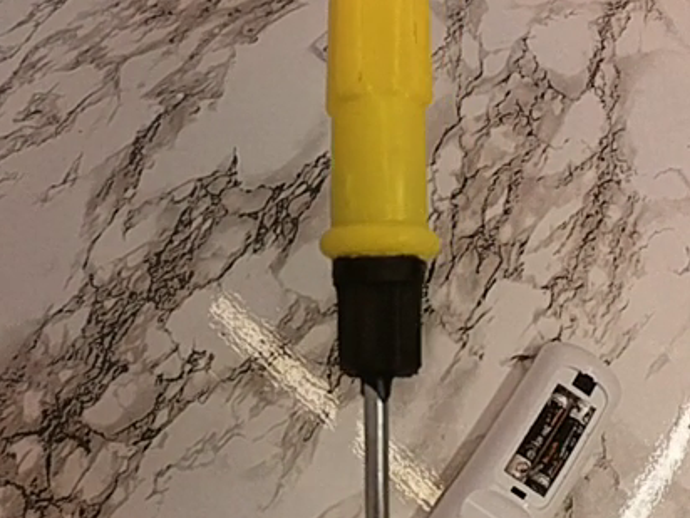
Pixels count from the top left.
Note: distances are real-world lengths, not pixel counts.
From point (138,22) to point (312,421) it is 10.7 in.
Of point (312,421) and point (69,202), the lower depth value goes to point (312,421).
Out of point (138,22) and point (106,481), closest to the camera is point (106,481).
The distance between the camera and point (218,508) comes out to 8.9 in.
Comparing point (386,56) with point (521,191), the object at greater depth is point (521,191).
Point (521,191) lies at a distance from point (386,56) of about 8.6 in.
